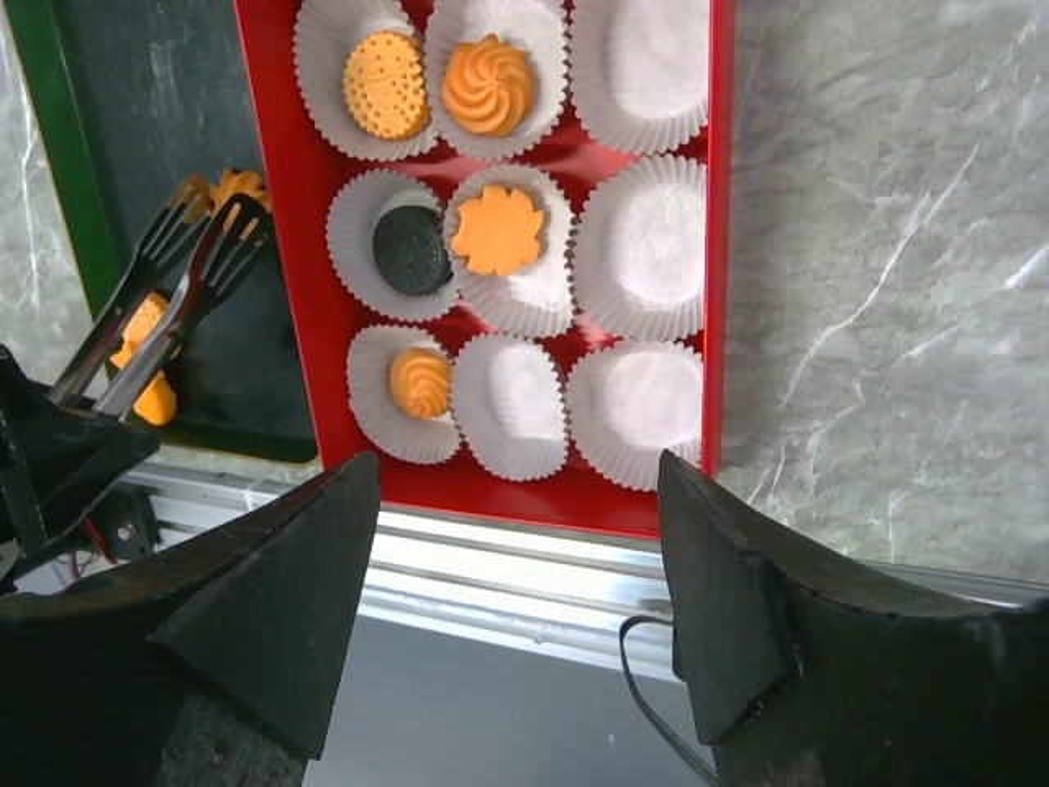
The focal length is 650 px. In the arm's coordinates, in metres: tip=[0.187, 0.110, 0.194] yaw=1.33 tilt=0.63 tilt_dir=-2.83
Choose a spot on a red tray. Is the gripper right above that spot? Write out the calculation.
Red tray: pixel (307, 171)
Where the gripper would land: (663, 307)
Gap right in the picture ≈ -0.172 m
Gap up in the picture ≈ 0.062 m
Picture right, in the arm's axes = (cos(yaw), sin(yaw)) = (cos(1.33), sin(1.33)) = (0.238, 0.971)
Picture up, in the arm's axes = (-sin(yaw), cos(yaw)) = (-0.971, 0.238)
Move = gap right × picture right + gap up × picture up = -0.172 × (0.238, 0.971) + 0.062 × (-0.971, 0.238) = (-0.101, -0.152) m
New position = tip + move = (0.187, 0.110) + (-0.101, -0.152) = (0.086, -0.042) m
Length of the move = √((-0.101)² + (-0.152)²) = 0.182 m
Lined up (within 0.02 m)? 0.182 ≥ 0.02, so no
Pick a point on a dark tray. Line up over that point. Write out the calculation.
Dark tray: pixel (136, 82)
Where the gripper would land: (663, 307)
Gap right in the picture ≈ -0.317 m
Gap up in the picture ≈ 0.111 m
Picture right, in the arm's axes = (cos(yaw), sin(yaw)) = (cos(1.33), sin(1.33)) = (0.238, 0.971)
Picture up, in the arm's axes = (-sin(yaw), cos(yaw)) = (-0.971, 0.238)
Move = gap right × picture right + gap up × picture up = -0.317 × (0.238, 0.971) + 0.111 × (-0.971, 0.238) = (-0.183, -0.281) m
New position = tip + move = (0.187, 0.110) + (-0.183, -0.281) = (0.004, -0.171) m
Length of the move = √((-0.183)² + (-0.281)²) = 0.335 m
Already lined up (within 0.02 m)? 0.335 ≥ 0.02, so no
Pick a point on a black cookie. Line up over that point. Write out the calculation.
Black cookie: pixel (410, 253)
Where the gripper would land: (663, 307)
Gap right in the picture ≈ -0.130 m
Gap up in the picture ≈ 0.021 m
Picture right, in the arm's axes = (cos(yaw), sin(yaw)) = (cos(1.33), sin(1.33)) = (0.238, 0.971)
Picture up, in the arm's axes = (-sin(yaw), cos(yaw)) = (-0.971, 0.238)
Move = gap right × picture right + gap up × picture up = -0.130 × (0.238, 0.971) + 0.021 × (-0.971, 0.238) = (-0.051, -0.121) m
New position = tip + move = (0.187, 0.110) + (-0.051, -0.121) = (0.136, -0.011) m
Length of the move = √((-0.051)² + (-0.121)²) = 0.131 m
Already lined up (within 0.02 m)? 0.131 ≥ 0.02, so no
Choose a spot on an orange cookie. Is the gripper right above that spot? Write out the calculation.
Orange cookie: pixel (384, 90)
Where the gripper would land: (663, 307)
Gap right in the picture ≈ -0.138 m
Gap up in the picture ≈ 0.098 m
Picture right, in the arm's axes = (cos(yaw), sin(yaw)) = (cos(1.33), sin(1.33)) = (0.238, 0.971)
Picture up, in the arm's axes = (-sin(yaw), cos(yaw)) = (-0.971, 0.238)
Move = gap right × picture right + gap up × picture up = -0.138 × (0.238, 0.971) + 0.098 × (-0.971, 0.238) = (-0.128, -0.111) m
New position = tip + move = (0.187, 0.110) + (-0.128, -0.111) = (0.059, -0.001) m
Length of the move = √((-0.128)² + (-0.111)²) = 0.169 m
Lined up (within 0.02 m)? 0.169 ≥ 0.02, so no
